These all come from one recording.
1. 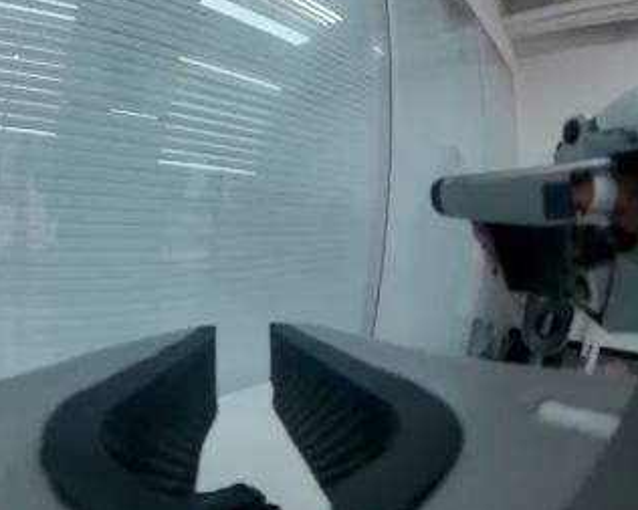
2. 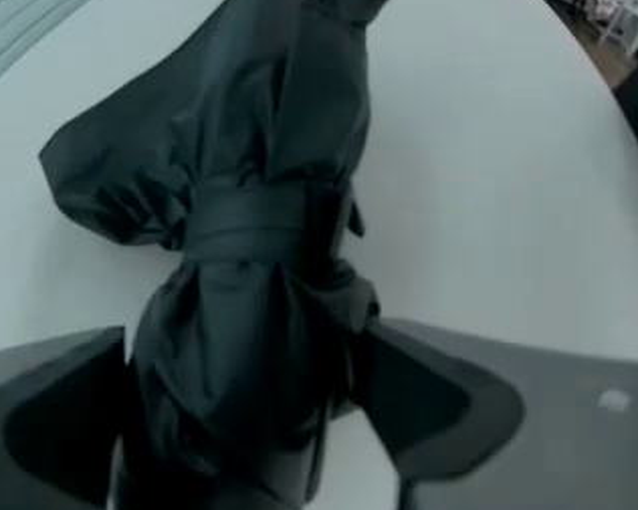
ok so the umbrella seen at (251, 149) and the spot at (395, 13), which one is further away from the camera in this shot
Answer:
The spot at (395, 13).
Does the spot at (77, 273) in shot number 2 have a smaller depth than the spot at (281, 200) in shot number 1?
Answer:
Yes.
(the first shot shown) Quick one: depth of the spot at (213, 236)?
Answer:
24 in.
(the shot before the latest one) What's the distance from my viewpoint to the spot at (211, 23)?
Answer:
20 in.
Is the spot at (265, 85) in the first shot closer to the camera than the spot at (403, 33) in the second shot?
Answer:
No.
